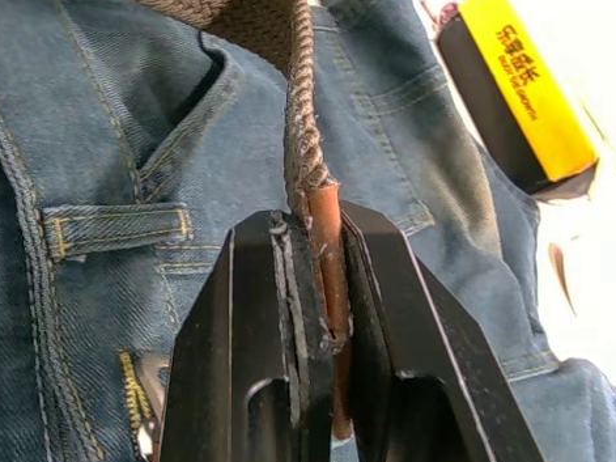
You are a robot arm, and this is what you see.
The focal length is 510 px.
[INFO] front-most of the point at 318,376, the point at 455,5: The point at 318,376.
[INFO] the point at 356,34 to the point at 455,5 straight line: 0.25 m.
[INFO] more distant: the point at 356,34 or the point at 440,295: The point at 356,34.
